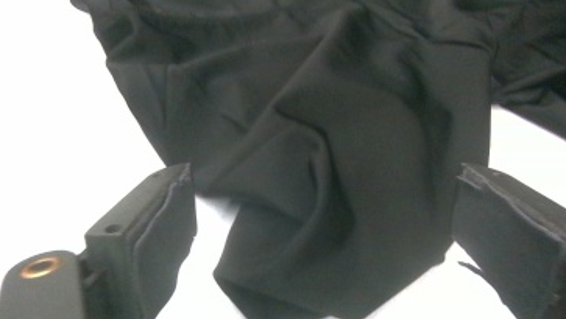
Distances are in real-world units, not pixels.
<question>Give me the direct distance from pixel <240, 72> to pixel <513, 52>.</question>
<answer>0.194 meters</answer>
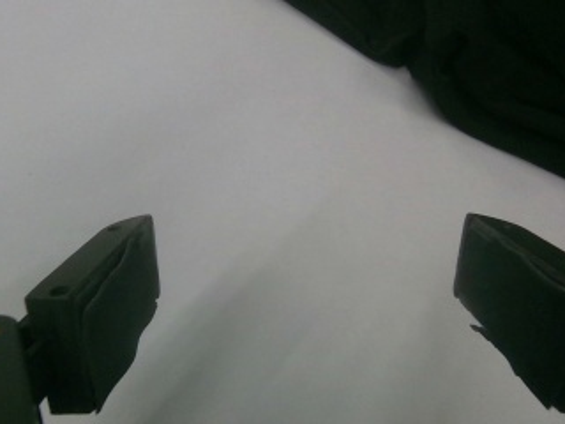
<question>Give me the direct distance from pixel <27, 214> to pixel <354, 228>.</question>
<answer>0.131 meters</answer>
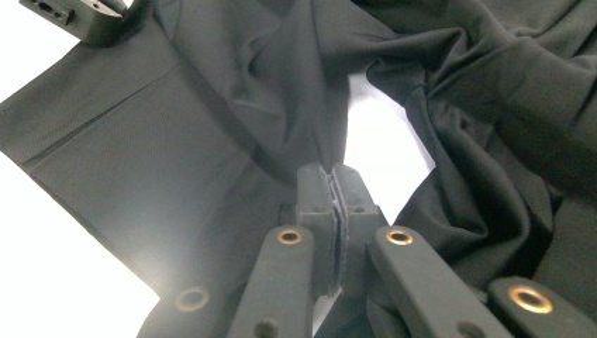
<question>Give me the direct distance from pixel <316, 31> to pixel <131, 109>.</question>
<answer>0.096 meters</answer>
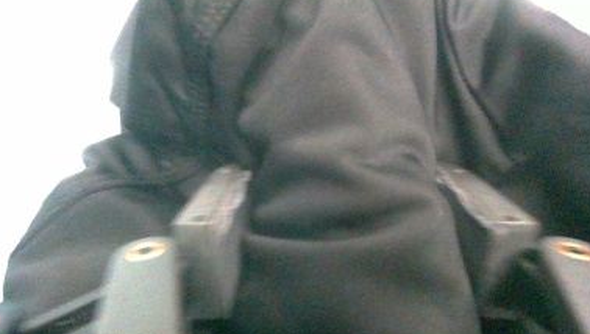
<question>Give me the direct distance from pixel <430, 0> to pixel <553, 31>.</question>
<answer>0.040 meters</answer>
